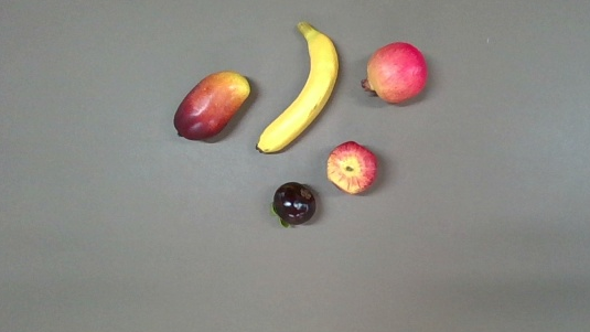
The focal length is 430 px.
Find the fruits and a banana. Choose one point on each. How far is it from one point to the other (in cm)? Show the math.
Fruits: pixel (293, 203), depth ~ 58.6 cm
Banana: pixel (306, 92), depth ~ 58.2 cm
Offset in the image plane ~ 15.3 cm
Depth offset = 58.6 - 58.2 = 0.4 cm
Distance = sqrt(offset in the image plane**2 + depth offset**2) = sqrt(15.3**2 + 0.4**2) = 15.3 cm
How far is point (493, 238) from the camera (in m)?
0.615
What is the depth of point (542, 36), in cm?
58.0
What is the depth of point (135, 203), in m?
0.665
